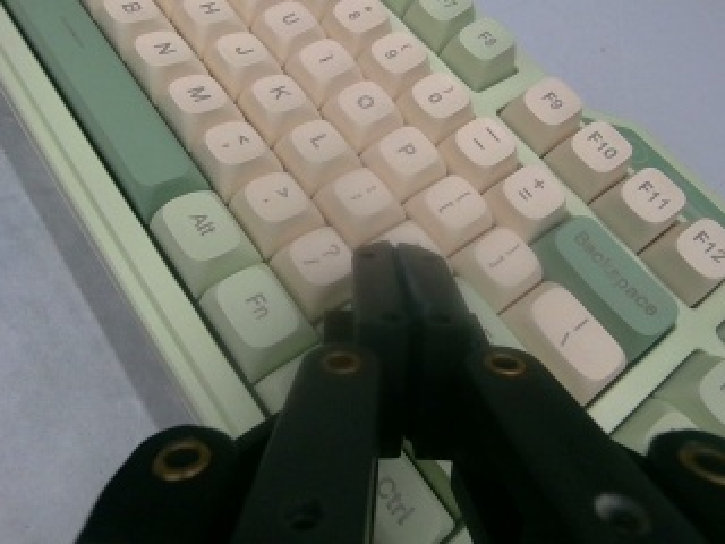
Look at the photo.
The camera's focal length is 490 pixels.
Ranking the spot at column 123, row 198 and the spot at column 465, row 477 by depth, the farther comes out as the spot at column 123, row 198.
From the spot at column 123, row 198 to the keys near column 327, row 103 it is six centimetres.
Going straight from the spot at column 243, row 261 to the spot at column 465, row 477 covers six centimetres.
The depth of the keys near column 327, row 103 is fourteen centimetres.
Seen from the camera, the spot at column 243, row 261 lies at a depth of eleven centimetres.
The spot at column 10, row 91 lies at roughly thirteen centimetres from the camera.
